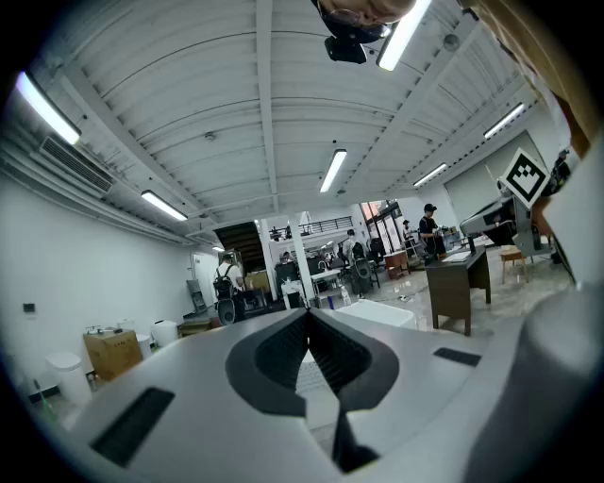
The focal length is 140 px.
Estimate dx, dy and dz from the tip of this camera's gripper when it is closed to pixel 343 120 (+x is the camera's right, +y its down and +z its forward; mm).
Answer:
(539, -1743, 1486)

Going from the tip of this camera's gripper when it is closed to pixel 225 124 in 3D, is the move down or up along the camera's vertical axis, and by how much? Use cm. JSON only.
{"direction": "up", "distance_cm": 142.5}

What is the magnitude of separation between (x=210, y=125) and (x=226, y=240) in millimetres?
3482

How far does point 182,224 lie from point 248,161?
279.4 centimetres

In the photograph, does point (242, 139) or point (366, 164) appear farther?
point (366, 164)

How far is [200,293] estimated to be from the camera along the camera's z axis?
3885 mm

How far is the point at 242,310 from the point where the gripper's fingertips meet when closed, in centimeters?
281.4

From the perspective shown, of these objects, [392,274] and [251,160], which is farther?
[392,274]

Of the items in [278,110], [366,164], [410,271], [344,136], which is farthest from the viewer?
[410,271]

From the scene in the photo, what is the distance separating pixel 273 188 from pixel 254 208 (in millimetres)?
1155

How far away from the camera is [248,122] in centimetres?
133.9

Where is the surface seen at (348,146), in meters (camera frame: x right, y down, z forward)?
(0.763, -1.644, 2.151)

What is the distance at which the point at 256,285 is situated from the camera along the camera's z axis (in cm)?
343.8

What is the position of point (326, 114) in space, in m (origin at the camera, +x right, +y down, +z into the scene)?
(0.276, -1.643, 1.475)

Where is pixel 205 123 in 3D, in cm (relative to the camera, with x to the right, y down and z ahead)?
(-113.0, -134.6, 114.0)

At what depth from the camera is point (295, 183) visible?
297.2 centimetres

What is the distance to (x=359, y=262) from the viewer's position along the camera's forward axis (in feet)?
10.10

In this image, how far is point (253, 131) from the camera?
1.49 metres

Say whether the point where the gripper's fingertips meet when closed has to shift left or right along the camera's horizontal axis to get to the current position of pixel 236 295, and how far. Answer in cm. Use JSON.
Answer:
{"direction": "left", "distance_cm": 122.0}

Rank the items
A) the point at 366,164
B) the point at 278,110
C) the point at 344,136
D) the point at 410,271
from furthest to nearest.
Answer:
the point at 410,271, the point at 366,164, the point at 344,136, the point at 278,110

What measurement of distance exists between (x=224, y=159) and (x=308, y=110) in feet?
4.48

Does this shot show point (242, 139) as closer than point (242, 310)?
Yes

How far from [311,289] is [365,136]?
337.8 centimetres

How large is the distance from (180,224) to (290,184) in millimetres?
3072

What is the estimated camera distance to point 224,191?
2.55 m

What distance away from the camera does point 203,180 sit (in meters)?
2.03

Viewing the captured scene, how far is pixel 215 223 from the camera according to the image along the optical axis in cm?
337.0
